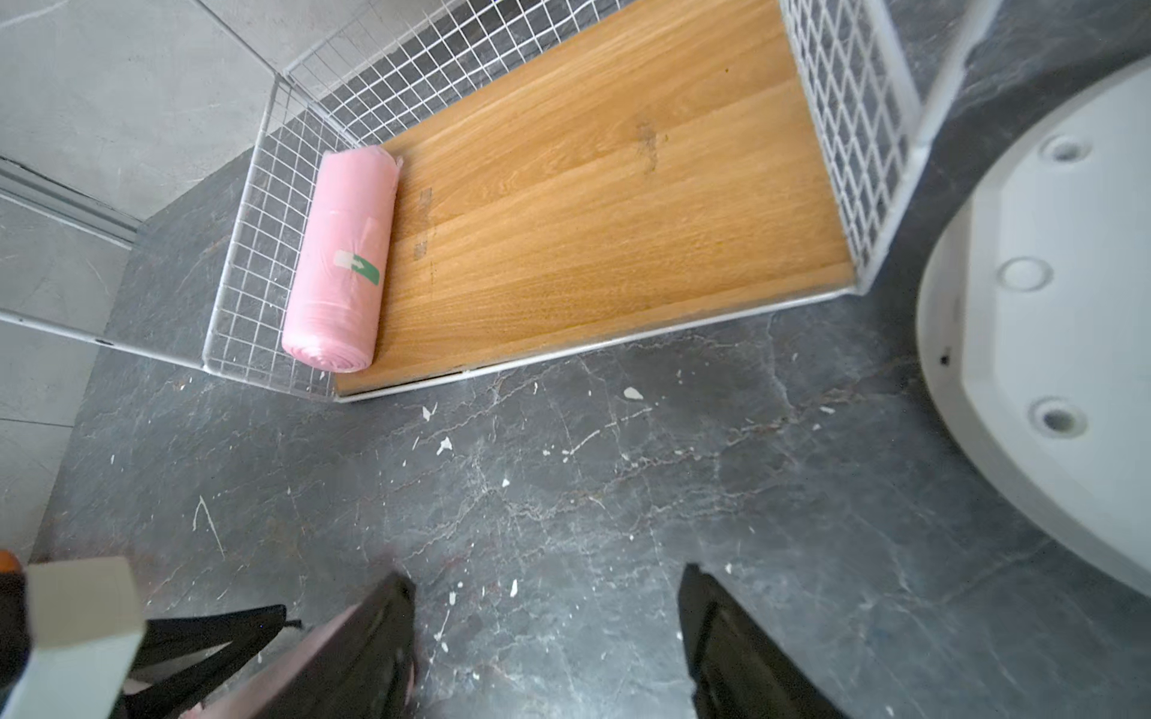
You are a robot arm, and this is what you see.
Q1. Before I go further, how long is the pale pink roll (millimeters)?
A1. It's about 135 millimetres long.

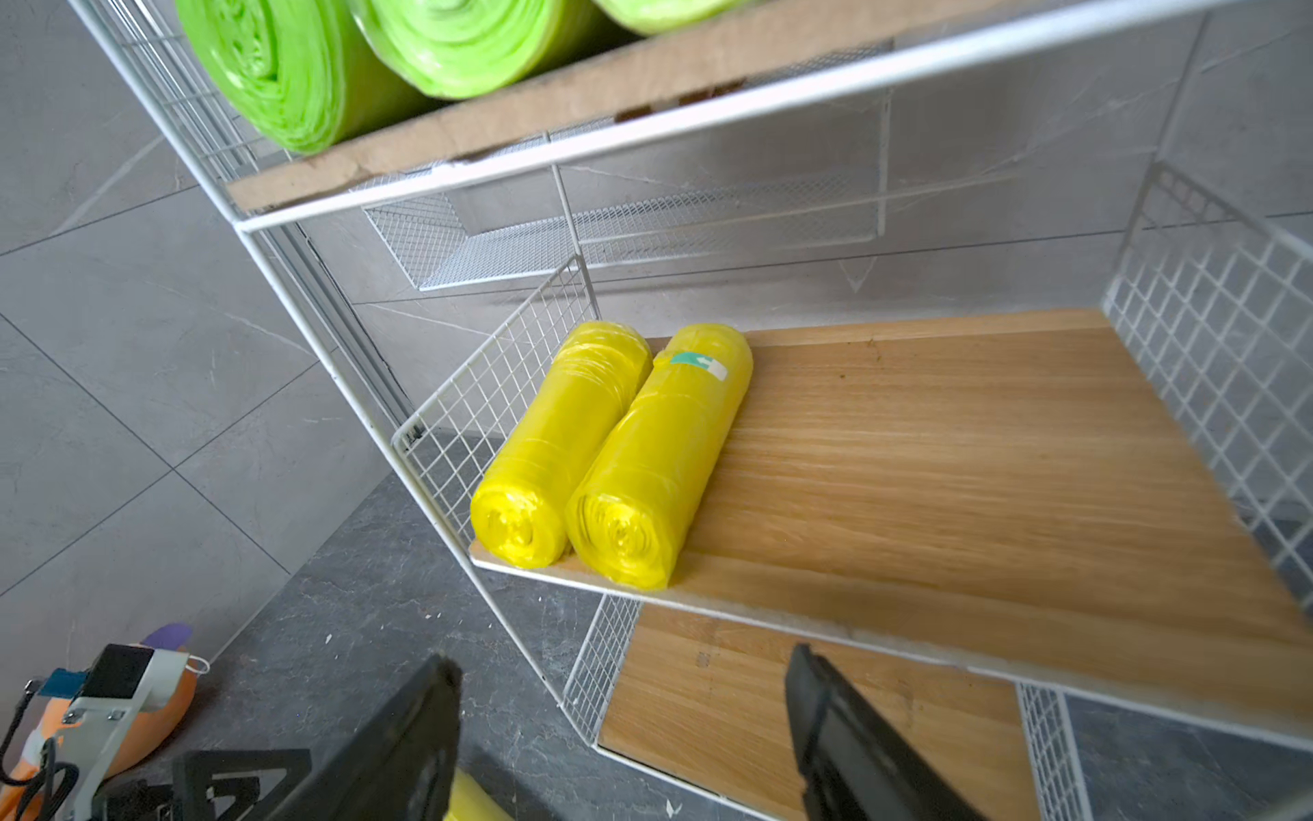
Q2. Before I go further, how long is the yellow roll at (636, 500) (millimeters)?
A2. It's about 130 millimetres long.

